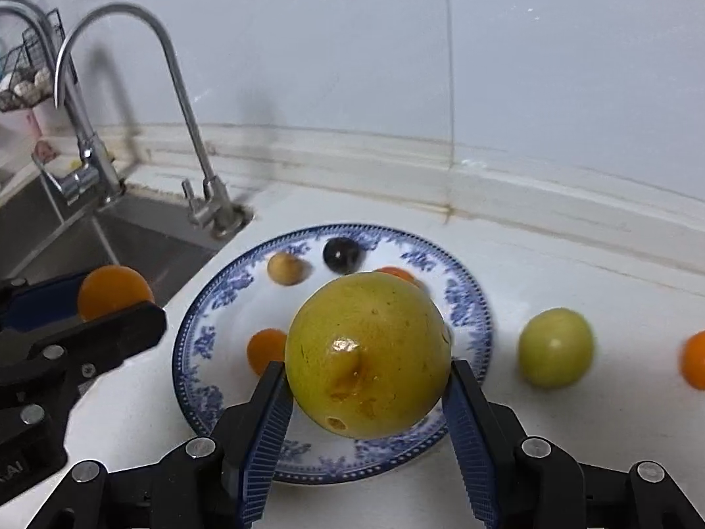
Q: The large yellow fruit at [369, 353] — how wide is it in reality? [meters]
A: approx. 0.043 m
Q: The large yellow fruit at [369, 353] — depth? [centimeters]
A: approx. 8.9 cm
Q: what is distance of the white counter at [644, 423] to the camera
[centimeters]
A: approx. 19.2 cm
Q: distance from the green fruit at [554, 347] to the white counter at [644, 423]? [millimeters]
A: approx. 85 mm
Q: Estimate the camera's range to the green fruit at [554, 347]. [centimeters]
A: approx. 20.7 cm
